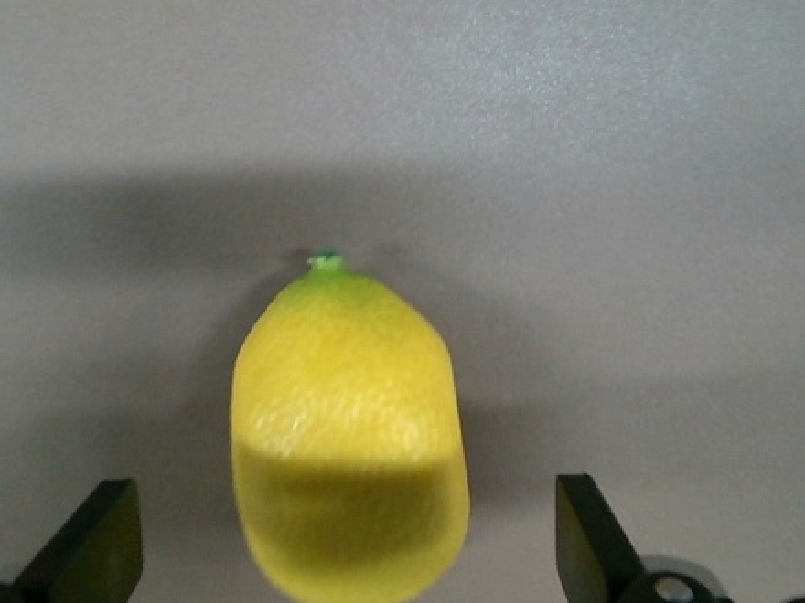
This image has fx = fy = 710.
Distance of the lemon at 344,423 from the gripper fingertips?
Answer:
0.8 in
